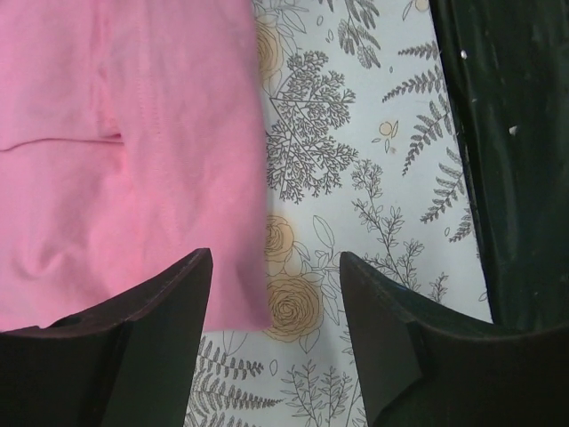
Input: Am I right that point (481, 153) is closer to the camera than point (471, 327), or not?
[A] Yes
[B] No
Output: B
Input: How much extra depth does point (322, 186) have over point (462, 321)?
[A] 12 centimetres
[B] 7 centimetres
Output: A
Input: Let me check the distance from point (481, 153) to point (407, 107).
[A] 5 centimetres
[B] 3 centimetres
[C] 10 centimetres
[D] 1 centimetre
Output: A
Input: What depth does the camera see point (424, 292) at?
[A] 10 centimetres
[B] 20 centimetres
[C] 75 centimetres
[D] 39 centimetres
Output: B
